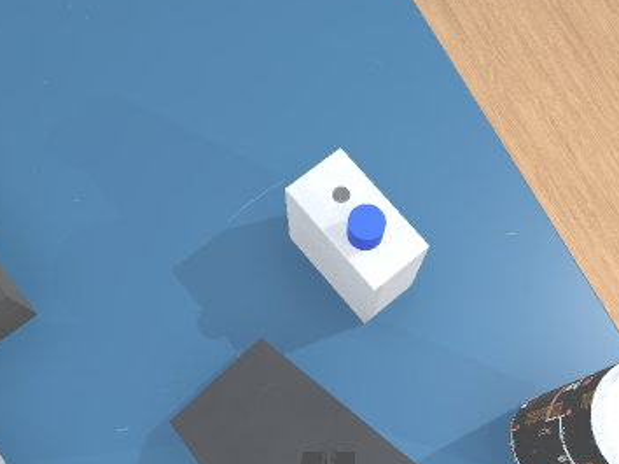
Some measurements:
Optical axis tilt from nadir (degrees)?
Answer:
20
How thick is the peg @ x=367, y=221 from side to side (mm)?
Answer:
19
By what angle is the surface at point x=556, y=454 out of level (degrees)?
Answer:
90
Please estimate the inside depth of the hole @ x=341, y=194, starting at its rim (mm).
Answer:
17
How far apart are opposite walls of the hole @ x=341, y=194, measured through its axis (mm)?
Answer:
9
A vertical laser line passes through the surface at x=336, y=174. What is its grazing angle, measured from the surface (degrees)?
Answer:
90
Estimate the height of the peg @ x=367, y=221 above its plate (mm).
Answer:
16
